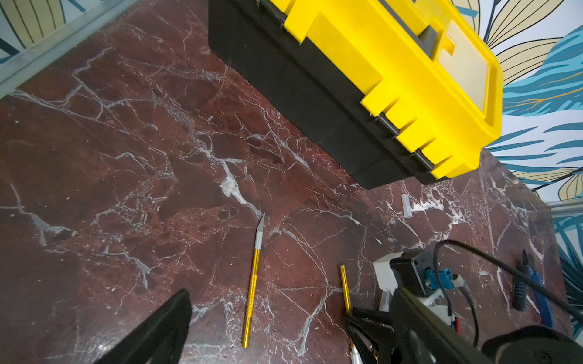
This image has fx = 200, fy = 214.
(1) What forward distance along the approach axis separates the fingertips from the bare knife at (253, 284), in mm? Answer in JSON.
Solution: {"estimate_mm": 99}
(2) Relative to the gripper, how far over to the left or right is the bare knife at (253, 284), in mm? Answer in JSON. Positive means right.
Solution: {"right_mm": -42}
